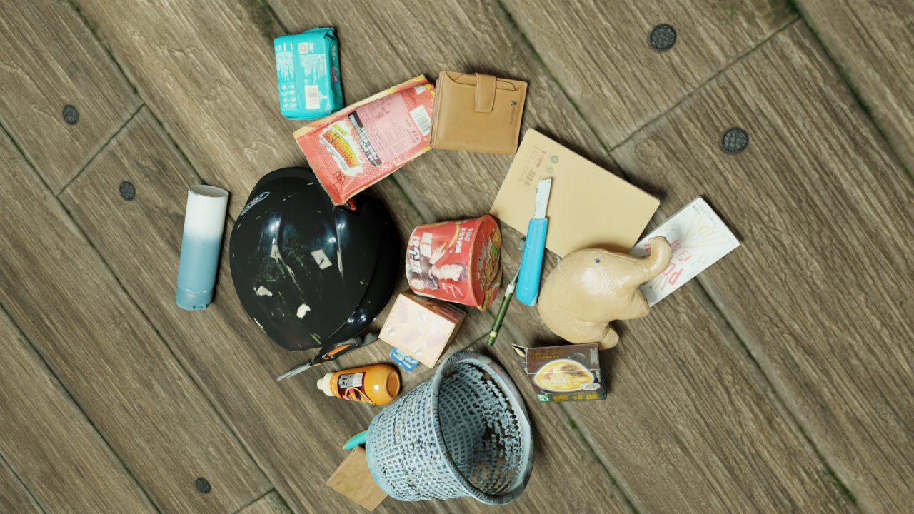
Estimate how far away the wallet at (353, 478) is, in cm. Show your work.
Opposite edges: (341, 462), (386, 498)
Real size across the line of sight ≈ 10.1 cm
Apparent size = √((386 − 341)² + (498 − 462)²) = 58 px
Focal length ≈ 660 px
Distance from the camera = focal length × real size / apparent size = 660 × 10.1 / 58 = 114.9 cm
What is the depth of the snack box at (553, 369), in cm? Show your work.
Opposite edges: (512, 344), (605, 398)
Real size across the line of sight ≈ 16.0 cm
Apparent size = √((605 − 512)² + (398 − 344)²) = 108 px
Distance from the camera = focal length × real size / apparent size = 660 × 16.0 / 108 = 97.8 cm
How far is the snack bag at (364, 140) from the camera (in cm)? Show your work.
Opposite edges: (305, 158), (434, 86)
Real size across the line of sight ≈ 20.8 cm
Apparent size = √((434 − 305)² + (158 − 86)²) = 148 px
Distance from the camera = focal length × real size / apparent size = 660 × 20.8 / 148 = 92.8 cm
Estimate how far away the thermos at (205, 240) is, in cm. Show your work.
Opposite edges: (209, 185), (194, 310)
Real size across the line of sight ≈ 21.5 cm
Apparent size = √((209 − 194)² + (310 − 185)²) = 126 px
Distance from the camera = focal length × real size / apparent size = 660 × 21.5 / 126 = 112.6 cm
